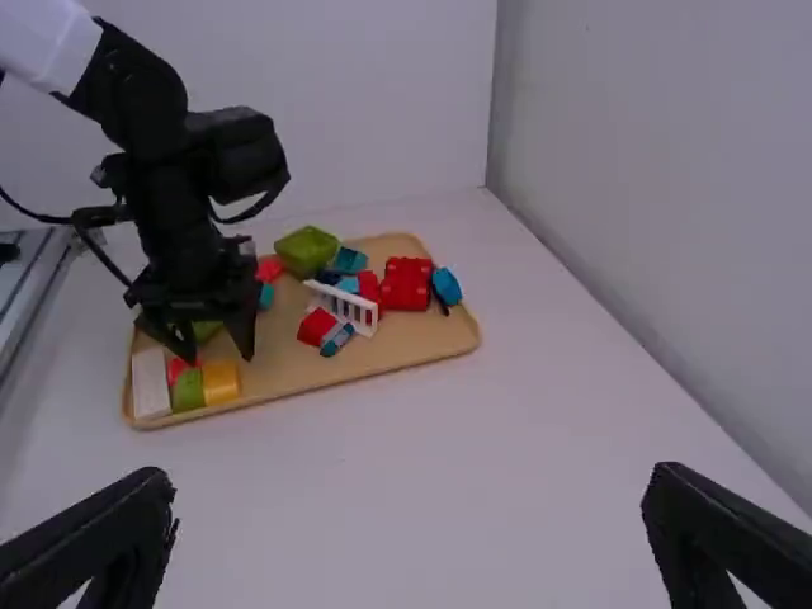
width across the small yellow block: 3cm
